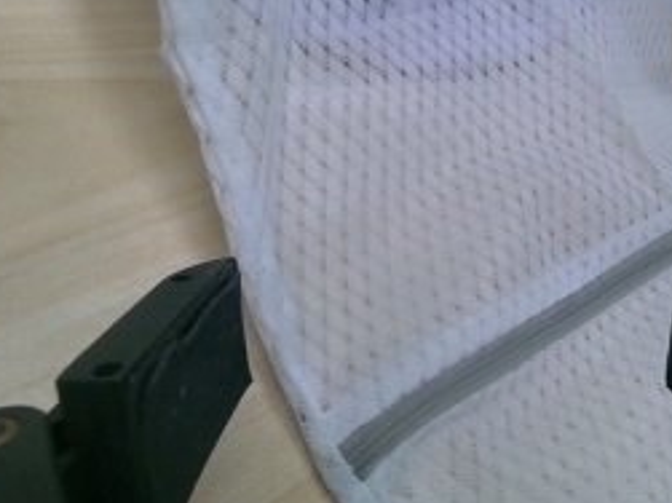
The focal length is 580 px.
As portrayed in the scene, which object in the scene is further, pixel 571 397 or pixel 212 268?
pixel 571 397

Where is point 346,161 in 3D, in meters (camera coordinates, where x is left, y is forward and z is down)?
(-0.004, 0.169, -0.026)

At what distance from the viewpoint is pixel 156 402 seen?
68mm

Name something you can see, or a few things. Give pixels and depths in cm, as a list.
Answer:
- zip [370,442]: 14.1 cm

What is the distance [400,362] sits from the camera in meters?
0.153

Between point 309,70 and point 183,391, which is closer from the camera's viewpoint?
point 183,391

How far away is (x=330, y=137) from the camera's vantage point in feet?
0.555

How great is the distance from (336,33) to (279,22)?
24 mm

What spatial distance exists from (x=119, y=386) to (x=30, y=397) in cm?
6.8

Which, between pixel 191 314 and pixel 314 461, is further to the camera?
pixel 314 461

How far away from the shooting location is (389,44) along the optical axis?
0.618 feet

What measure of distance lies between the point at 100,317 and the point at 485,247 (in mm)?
111

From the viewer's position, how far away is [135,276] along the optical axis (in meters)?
0.137

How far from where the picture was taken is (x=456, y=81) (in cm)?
19.8

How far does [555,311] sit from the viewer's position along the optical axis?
0.183 meters

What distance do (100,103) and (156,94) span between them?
0.047 feet

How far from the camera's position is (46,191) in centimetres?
13.7

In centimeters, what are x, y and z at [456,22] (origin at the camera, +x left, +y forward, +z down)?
(-4.3, 20.2, -8.1)
